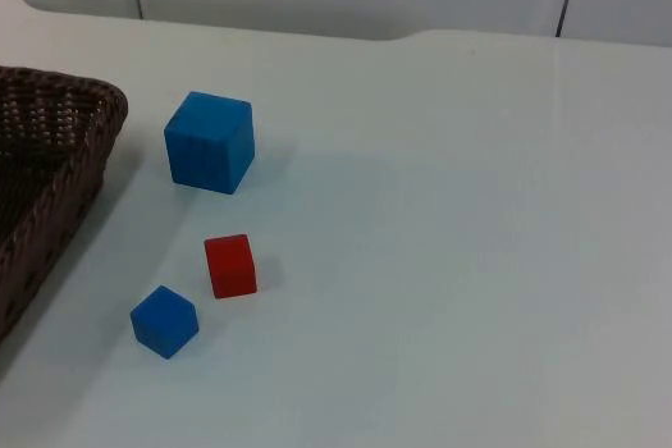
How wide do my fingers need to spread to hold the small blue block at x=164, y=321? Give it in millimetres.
41 mm wide.
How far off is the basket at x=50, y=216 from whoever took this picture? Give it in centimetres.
Maybe 50.5 cm.
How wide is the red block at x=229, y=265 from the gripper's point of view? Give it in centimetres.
Close to 2.9 cm.
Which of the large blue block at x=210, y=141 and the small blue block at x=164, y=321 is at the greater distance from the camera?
The large blue block, I'd say.
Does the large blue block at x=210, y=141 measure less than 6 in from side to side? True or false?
True
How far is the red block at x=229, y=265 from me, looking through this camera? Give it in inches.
That's 19.9 in.
